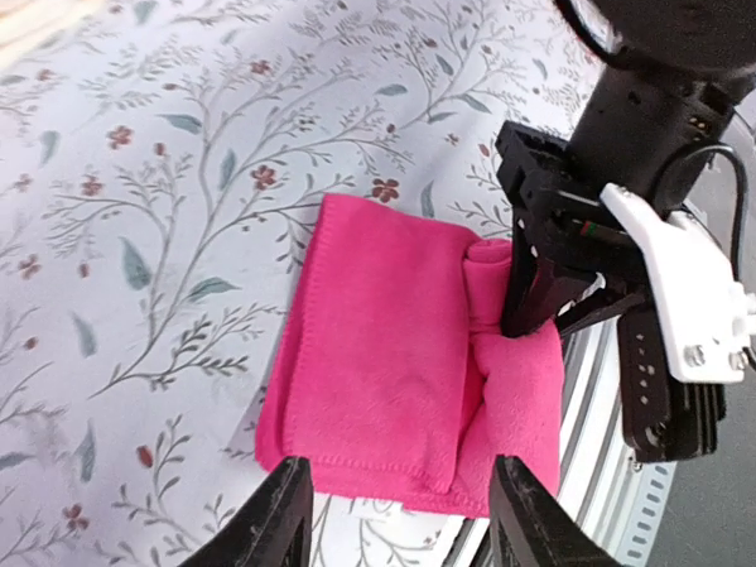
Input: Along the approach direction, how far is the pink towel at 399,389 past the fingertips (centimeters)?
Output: The pink towel at 399,389: 9.1cm.
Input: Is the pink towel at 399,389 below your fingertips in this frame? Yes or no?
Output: No.
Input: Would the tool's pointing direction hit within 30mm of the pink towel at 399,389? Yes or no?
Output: No
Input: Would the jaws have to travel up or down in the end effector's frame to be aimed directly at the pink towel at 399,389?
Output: Move the gripper down.
